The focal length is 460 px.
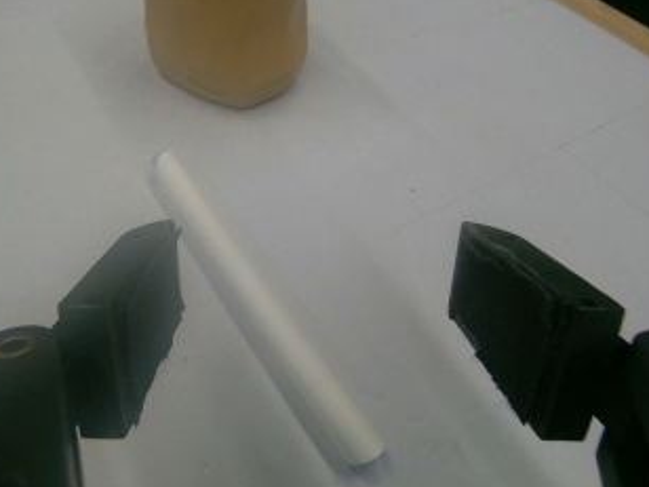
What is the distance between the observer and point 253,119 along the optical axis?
0.231 m

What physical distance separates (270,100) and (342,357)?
0.145 meters

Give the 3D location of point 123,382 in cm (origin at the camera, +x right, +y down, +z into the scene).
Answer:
(-3.1, 2.2, 6.8)

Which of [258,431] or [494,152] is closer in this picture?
[258,431]

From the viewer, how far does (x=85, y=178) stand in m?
0.188

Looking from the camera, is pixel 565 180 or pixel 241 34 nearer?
pixel 241 34

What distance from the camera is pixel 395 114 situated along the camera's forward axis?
0.256 m

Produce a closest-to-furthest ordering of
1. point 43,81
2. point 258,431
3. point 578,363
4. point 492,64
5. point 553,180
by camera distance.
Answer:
point 578,363 < point 258,431 < point 43,81 < point 553,180 < point 492,64

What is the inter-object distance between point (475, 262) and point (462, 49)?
263mm

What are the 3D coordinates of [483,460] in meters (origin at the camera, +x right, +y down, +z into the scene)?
(0.051, 0.071, 0.155)

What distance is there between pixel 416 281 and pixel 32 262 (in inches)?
5.88

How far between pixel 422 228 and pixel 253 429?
0.113m

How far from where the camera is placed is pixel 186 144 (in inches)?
8.32

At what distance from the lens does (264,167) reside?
0.213 meters

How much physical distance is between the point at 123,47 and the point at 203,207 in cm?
13.1

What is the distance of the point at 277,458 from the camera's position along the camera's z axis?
0.141 m

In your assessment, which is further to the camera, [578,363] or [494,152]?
[494,152]

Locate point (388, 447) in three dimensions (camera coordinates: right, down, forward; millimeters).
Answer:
(20, 66, 151)

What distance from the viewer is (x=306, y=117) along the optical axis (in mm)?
240

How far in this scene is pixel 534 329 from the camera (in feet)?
0.256

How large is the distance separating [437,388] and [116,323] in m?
0.129

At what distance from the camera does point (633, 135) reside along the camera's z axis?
28.7 centimetres

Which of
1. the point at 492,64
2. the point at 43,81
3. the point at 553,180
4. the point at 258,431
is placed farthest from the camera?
the point at 492,64
